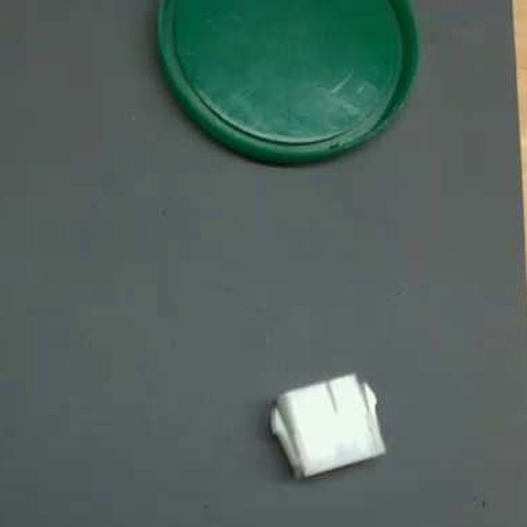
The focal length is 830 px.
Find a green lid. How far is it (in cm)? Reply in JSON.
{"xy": [288, 68], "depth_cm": 27.7}
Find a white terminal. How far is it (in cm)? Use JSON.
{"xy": [329, 428], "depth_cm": 23.9}
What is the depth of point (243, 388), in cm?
25.0
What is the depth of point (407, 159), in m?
0.279
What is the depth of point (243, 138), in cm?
26.6
